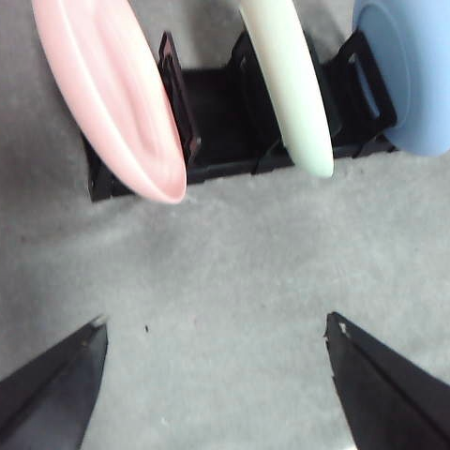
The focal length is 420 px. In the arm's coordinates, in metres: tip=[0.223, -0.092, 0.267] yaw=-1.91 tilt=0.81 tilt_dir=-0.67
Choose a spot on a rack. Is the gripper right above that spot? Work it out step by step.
Rack: pixel (220, 131)
Where the gripper would land: (122, 376)
Gap right in the picture ≈ 0.075 m
Gap up in the picture ≈ 0.228 m
Picture right, in the arm's axes = (cos(yaw), sin(yaw)) = (cos(-1.91), sin(-1.91)) = (-0.333, -0.943)
Picture up, in the arm's axes = (-sin(yaw), cos(yaw)) = (0.943, -0.333)
Move = gap right × picture right + gap up × picture up = 0.075 × (-0.333, -0.943) + 0.228 × (0.943, -0.333) = (0.190, -0.147) m
Target = tip + move = (0.223, -0.092) + (0.190, -0.147) = (0.413, -0.239) m
Distance to move = √(0.190² + (-0.147)²) = 0.240 m
Lined up (within 0.02 m)? 0.240 ≥ 0.02, so no
